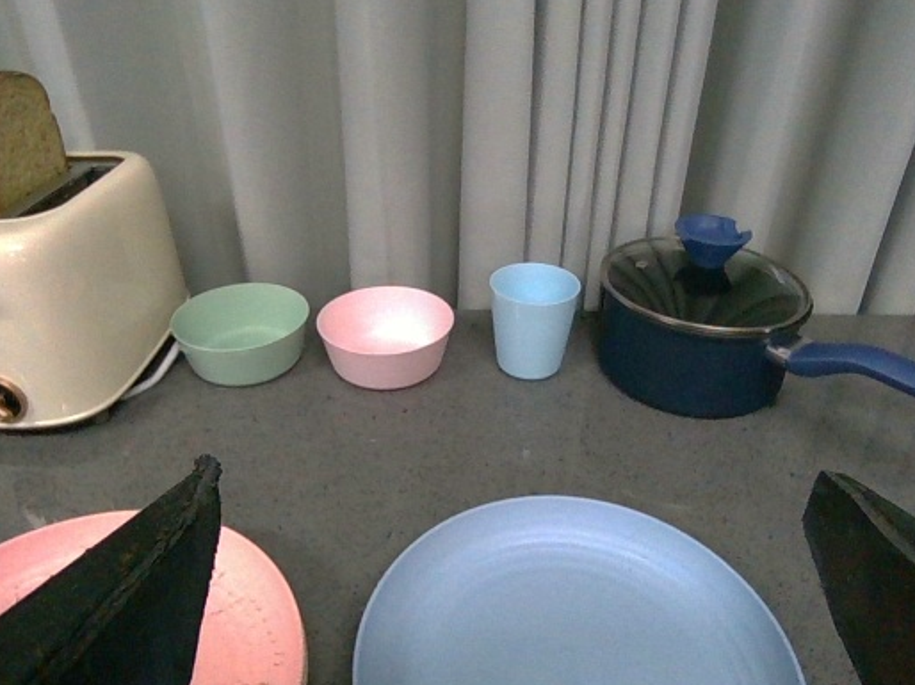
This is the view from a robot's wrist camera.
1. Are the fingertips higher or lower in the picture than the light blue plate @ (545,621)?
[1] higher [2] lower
[1]
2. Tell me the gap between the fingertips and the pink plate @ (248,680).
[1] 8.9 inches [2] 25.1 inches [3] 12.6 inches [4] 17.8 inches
[3]
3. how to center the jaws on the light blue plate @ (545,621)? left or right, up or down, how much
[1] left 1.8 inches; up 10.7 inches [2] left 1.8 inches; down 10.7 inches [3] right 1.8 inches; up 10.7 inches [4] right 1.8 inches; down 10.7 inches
[4]
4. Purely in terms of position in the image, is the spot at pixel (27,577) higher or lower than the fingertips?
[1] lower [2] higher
[1]
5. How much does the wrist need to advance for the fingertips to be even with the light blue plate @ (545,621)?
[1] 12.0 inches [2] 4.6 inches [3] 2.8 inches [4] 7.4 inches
[4]
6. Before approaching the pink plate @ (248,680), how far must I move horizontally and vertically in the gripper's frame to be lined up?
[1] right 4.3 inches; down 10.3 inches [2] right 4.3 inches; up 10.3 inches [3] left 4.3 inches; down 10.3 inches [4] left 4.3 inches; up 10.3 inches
[3]
